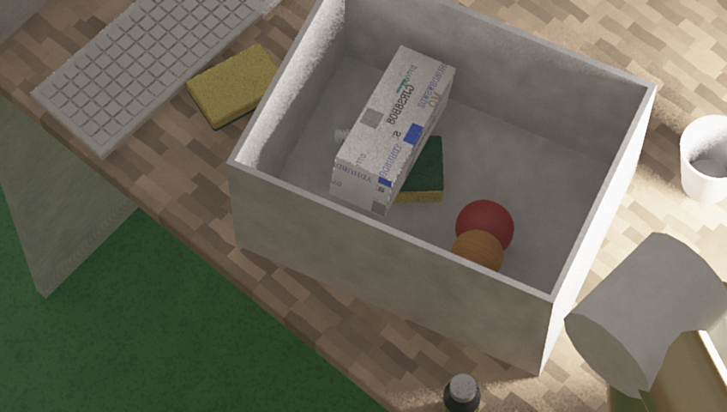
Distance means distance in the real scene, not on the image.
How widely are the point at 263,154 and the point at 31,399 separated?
3.055 feet

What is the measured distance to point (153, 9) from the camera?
9.112ft

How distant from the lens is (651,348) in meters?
1.998

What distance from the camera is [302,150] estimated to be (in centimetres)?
270.3

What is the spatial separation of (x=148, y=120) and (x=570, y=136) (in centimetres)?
52.4

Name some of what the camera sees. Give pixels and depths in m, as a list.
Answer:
- bottle [461,395]: 2.467 m

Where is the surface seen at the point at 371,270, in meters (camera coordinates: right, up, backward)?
(0.009, -0.075, -2.530)

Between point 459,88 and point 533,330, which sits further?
point 459,88

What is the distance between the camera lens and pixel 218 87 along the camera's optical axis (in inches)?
106.92

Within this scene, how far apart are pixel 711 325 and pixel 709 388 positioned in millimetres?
69

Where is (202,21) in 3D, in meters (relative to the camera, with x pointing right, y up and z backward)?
(-0.203, 0.233, -2.766)

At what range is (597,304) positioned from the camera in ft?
6.615

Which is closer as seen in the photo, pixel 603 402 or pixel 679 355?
pixel 679 355

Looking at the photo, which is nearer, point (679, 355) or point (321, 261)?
point (679, 355)

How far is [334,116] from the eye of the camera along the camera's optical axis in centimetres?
272.4

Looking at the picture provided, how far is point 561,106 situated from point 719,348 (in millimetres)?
425

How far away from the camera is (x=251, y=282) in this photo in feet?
8.628

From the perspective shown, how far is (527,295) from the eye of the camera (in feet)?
7.850
